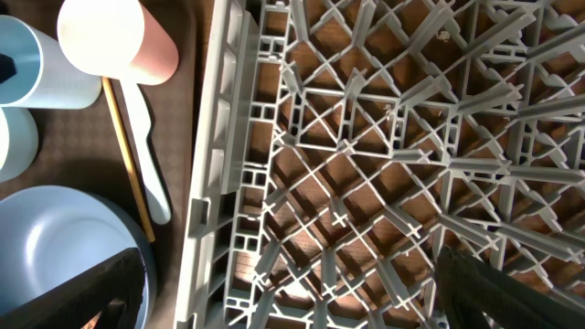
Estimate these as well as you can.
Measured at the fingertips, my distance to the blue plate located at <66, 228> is 350 mm.
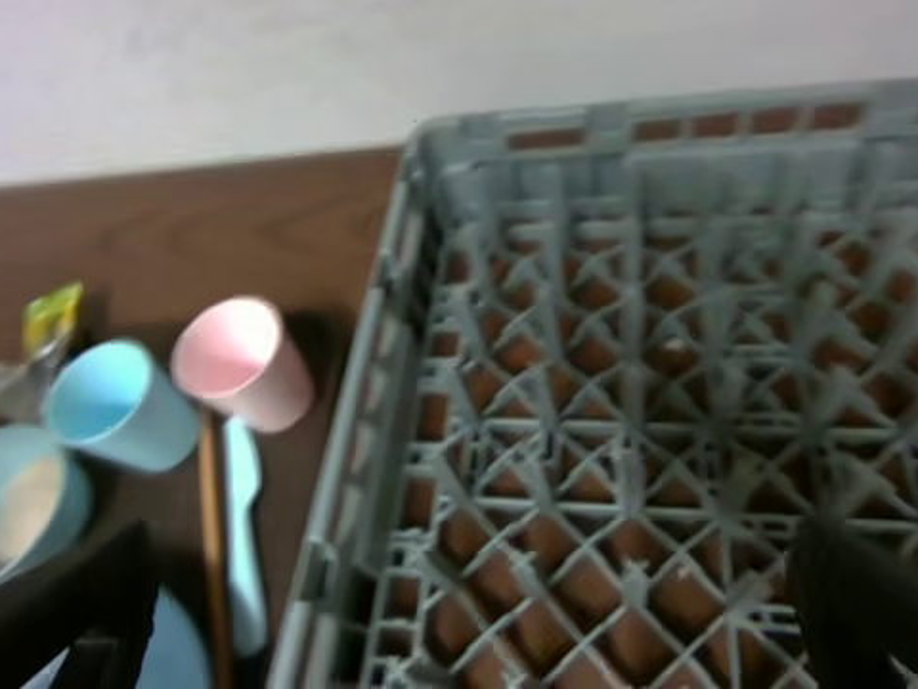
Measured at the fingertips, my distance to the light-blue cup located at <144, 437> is 400 mm.
